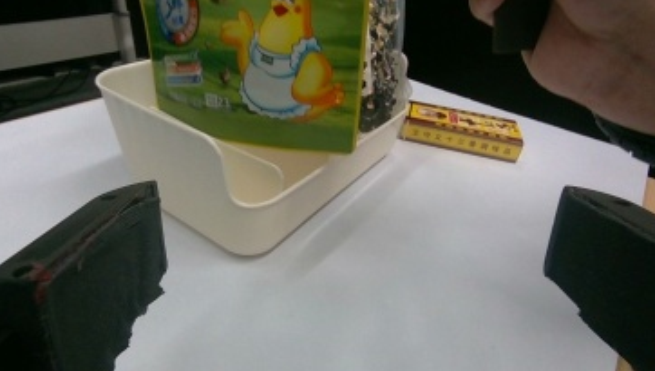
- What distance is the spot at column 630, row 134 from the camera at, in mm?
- Looks like 191 mm.
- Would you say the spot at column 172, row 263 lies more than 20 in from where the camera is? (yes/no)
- no
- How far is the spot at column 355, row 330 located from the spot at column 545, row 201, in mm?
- Straight line: 232 mm.
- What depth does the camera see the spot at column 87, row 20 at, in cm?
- 154.4 cm, roughly.
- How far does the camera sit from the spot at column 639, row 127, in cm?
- I'd say 18.2 cm.
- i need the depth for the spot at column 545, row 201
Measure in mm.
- It's 353 mm away.
